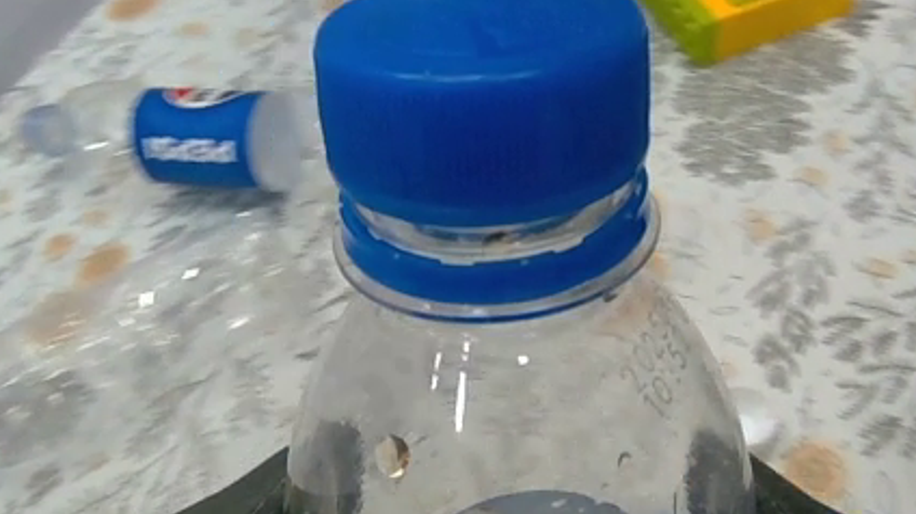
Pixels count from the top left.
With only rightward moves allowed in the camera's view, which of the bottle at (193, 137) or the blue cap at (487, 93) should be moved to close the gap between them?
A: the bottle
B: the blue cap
A

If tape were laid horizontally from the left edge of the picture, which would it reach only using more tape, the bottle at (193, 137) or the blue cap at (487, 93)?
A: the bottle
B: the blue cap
B

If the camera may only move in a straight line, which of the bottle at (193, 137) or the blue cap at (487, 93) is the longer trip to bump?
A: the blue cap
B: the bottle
B

